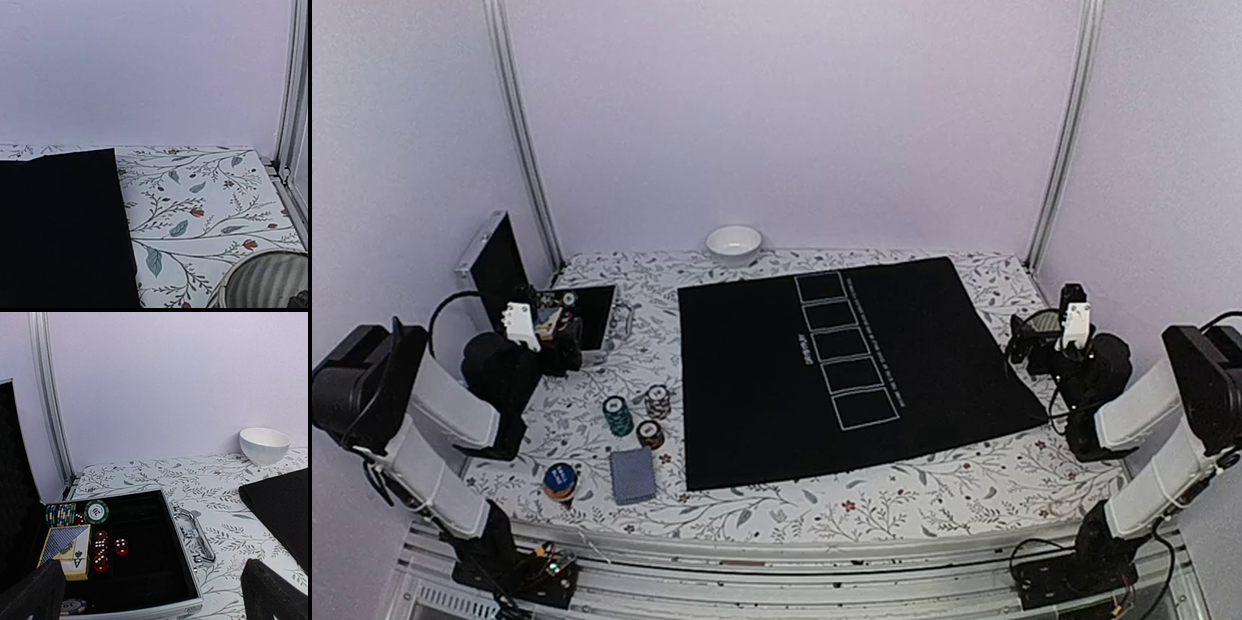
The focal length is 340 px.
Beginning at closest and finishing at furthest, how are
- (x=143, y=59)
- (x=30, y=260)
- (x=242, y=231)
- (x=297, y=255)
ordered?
(x=297, y=255) → (x=30, y=260) → (x=242, y=231) → (x=143, y=59)

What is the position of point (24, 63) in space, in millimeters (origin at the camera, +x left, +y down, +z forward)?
(188, -131, 463)

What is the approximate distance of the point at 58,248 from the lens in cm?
31.2

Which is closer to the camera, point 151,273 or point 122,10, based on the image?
point 151,273

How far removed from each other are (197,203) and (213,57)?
0.668 ft

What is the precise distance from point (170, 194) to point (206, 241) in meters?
0.090

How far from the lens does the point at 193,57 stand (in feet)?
1.506

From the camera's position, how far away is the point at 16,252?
1.000 feet

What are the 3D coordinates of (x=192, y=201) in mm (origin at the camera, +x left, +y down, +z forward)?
(-45, 55, 395)

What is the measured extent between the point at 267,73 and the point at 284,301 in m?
0.340

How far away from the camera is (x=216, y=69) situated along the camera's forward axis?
0.467 metres

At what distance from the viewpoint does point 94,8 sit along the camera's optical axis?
0.428 metres

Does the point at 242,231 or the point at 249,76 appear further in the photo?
the point at 249,76

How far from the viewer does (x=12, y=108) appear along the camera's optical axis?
49.6 cm

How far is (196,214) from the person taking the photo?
372mm

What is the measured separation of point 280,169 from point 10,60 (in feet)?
1.428

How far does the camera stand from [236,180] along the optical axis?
43.3 cm

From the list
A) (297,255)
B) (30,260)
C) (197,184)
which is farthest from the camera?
(197,184)

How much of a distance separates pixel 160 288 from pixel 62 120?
1.027 feet

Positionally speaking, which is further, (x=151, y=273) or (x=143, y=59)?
(x=143, y=59)

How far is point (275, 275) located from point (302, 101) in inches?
12.47

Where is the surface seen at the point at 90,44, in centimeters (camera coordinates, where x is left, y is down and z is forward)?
(8.8, -15.1, 45.2)

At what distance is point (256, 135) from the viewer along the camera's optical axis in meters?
0.512
